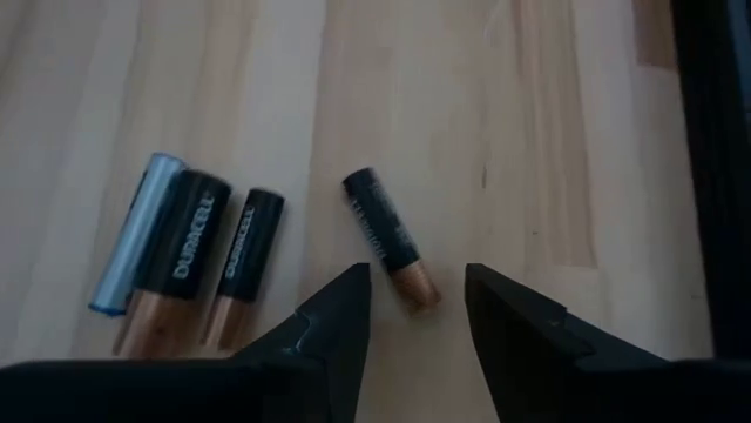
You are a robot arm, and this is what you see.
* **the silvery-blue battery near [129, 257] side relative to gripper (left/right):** left
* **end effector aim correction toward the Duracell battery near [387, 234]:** 0.8 cm left, 1.3 cm up
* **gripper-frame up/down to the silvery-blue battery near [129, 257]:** 1.1 cm up
